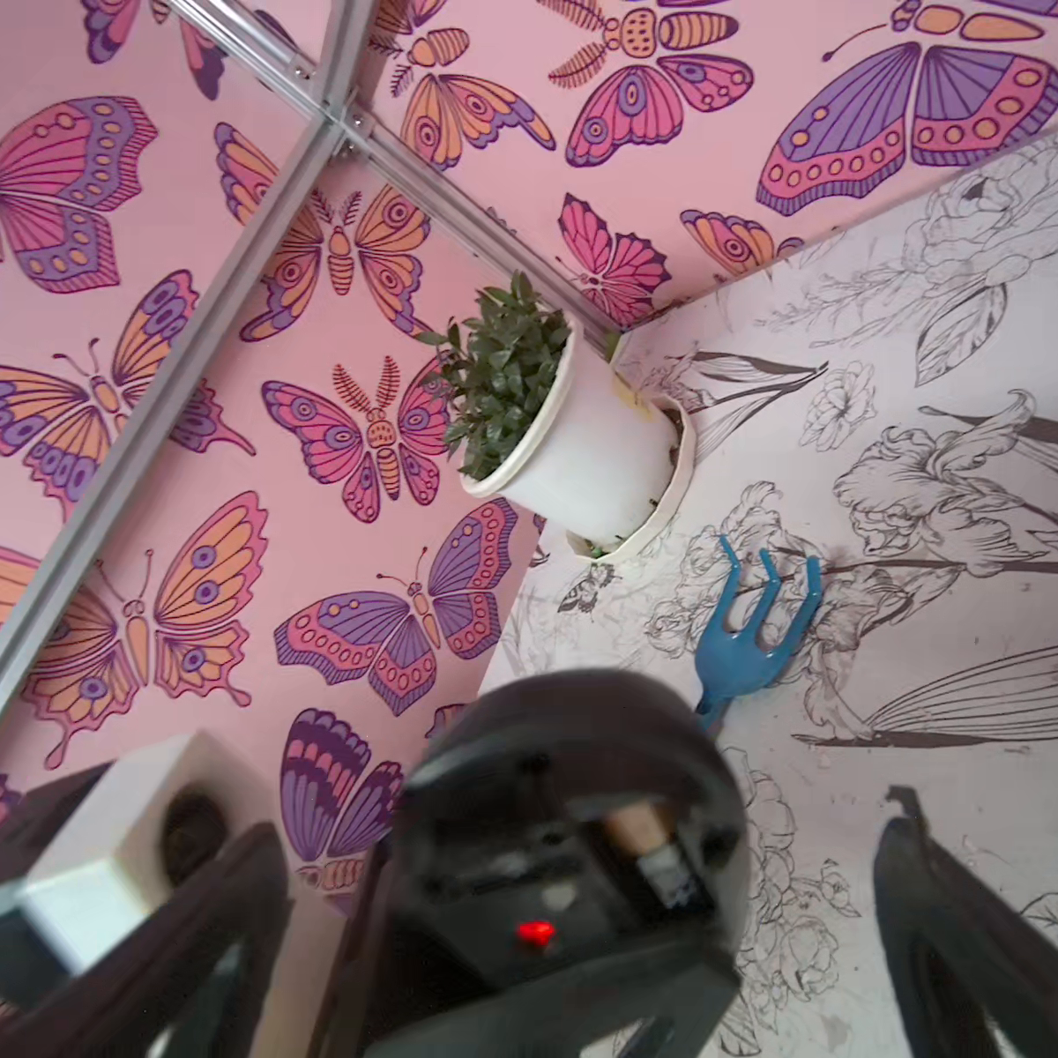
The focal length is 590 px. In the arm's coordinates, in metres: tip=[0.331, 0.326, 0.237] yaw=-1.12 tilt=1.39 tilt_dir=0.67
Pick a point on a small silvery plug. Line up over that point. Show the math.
Small silvery plug: at (666, 865)
Where the gripper would land: (579, 857)
Error right in the image ≈ 0.007 m
Error up in the image ≈ 0.000 m
Image right, in the arm's axes = (cos(yaw), sin(yaw)) = (cos(-1.12), sin(-1.12)) = (0.436, -0.900)
Image up, in the arm's axes = (-sin(yaw), cos(yaw)) = (0.900, 0.436)
Move = error right * image right + error up * image up = 0.007 * (0.436, -0.900) + 0.000 * (0.900, 0.436) = (0.003, -0.006) m
Target = tip + move = (0.331, 0.326) + (0.003, -0.006) = (0.334, 0.320) m
Distance to move = sqrt(0.003^2 + (-0.006)^2) = 0.007 m
Lined up already (within 0.02 m)? 0.007 < 0.02, so yes
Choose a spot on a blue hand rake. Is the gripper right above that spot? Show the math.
Blue hand rake: at (753, 624)
Where the gripper would land: (579, 857)
Error right in the image ≈ -0.086 m, ignoring height (the point only appears right of the landing spot because of the viewpoint)
Error up in the image ≈ 0.201 m
Image right, in the arm's axes = (cos(yaw), sin(yaw)) = (cos(-1.12), sin(-1.12)) = (0.436, -0.900)
Image up, in the arm's axes = (-sin(yaw), cos(yaw)) = (0.900, 0.436)
Move = error right * image right + error up * image up = -0.086 * (0.436, -0.900) + 0.201 * (0.900, 0.436) = (0.143, 0.165) m
Target = tip + move = (0.331, 0.326) + (0.143, 0.165) = (0.474, 0.491) m
Distance to move = sqrt(0.143^2 + 0.165^2) = 0.218 m
Lined up (within 0.02 m)? 0.218 >= 0.02, so no
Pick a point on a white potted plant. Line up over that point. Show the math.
White potted plant: at (552, 429)
Where the gripper would land: (579, 857)
Error right in the image ≈ -0.136 m
Error up in the image ≈ 0.338 m
Image right, in the arm's axes = (cos(yaw), sin(yaw)) = (cos(-1.12), sin(-1.12)) = (0.436, -0.900)
Image up, in the arm's axes = (-sin(yaw), cos(yaw)) = (0.900, 0.436)
Move = error right * image right + error up * image up = -0.136 * (0.436, -0.900) + 0.338 * (0.900, 0.436) = (0.245, 0.270) m
Target = tip + move = (0.331, 0.326) + (0.245, 0.270) = (0.576, 0.596) m
Distance to move = sqrt(0.245^2 + 0.270^2) = 0.365 m
Lined up already (within 0.02 m)? 0.365 >= 0.02, so no
